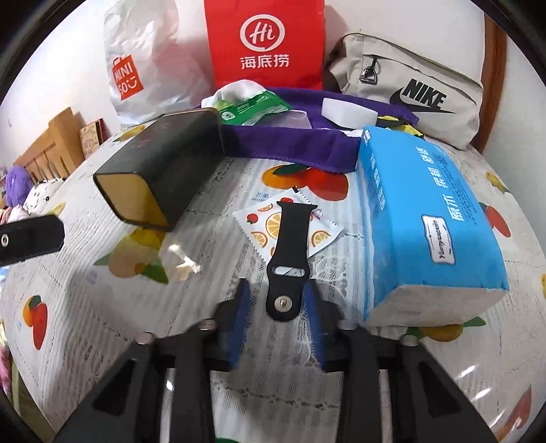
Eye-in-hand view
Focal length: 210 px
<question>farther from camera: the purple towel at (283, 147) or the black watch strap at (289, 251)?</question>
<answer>the purple towel</answer>
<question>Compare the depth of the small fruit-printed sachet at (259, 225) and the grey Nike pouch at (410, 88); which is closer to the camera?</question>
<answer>the small fruit-printed sachet</answer>
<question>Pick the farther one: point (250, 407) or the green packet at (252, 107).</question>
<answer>the green packet at (252, 107)</answer>
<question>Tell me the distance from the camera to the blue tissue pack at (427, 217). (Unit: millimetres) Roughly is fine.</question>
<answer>85 mm</answer>
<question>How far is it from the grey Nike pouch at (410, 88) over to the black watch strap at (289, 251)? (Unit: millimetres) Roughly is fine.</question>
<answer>372 mm</answer>
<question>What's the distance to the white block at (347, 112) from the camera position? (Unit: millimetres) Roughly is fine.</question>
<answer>223 mm</answer>
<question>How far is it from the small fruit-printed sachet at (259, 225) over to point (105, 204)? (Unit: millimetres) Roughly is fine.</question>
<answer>199 mm</answer>
